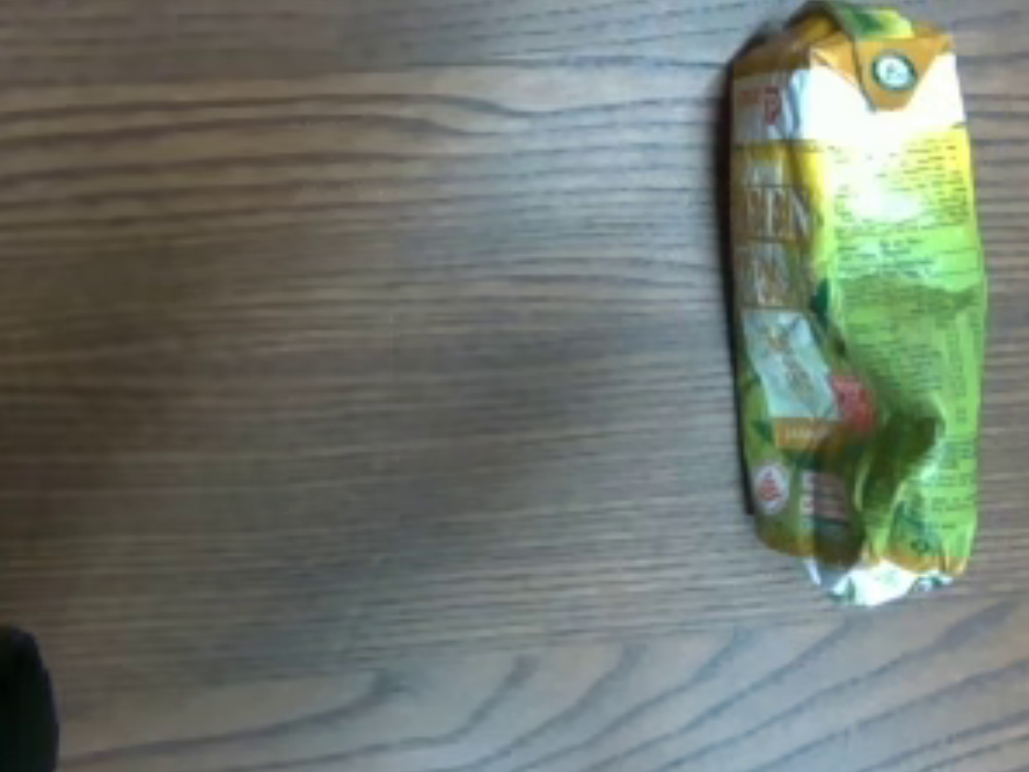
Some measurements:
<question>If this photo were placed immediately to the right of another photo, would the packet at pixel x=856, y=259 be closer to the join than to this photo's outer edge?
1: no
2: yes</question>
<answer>1</answer>
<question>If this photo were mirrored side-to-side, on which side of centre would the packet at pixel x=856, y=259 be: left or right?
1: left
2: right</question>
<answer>1</answer>
